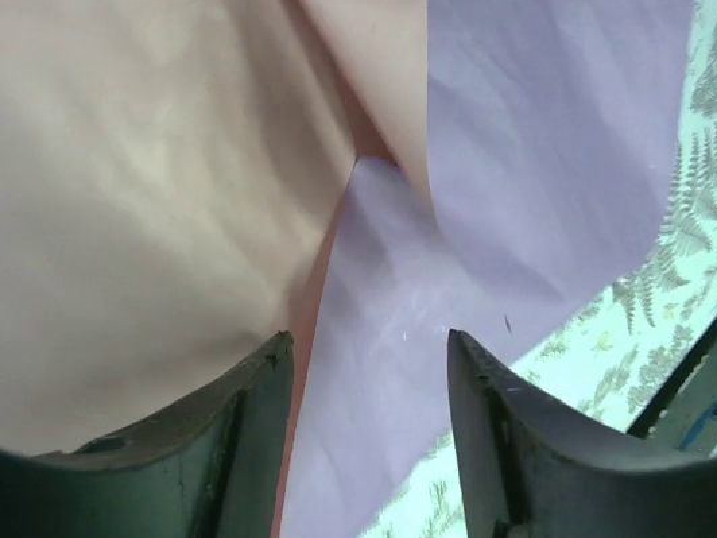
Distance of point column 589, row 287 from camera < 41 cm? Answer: yes
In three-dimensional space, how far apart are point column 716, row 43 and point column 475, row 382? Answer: 27.7 cm
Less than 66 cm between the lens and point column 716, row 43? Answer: yes
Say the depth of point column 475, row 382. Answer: 10.8 cm
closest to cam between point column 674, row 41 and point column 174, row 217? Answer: point column 174, row 217
